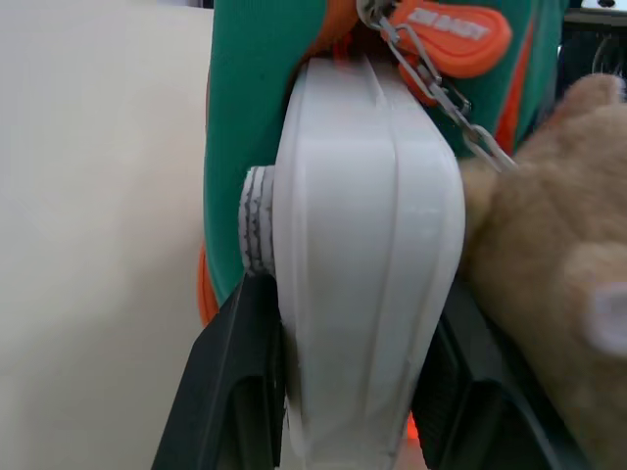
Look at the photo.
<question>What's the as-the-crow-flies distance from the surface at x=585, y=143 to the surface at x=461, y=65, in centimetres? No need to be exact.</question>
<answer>~3cm</answer>
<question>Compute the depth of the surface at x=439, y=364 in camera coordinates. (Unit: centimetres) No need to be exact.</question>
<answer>~6cm</answer>
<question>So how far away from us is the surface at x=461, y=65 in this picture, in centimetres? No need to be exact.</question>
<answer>~8cm</answer>
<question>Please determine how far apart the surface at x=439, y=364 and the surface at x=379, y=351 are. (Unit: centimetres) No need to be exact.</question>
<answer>~1cm</answer>
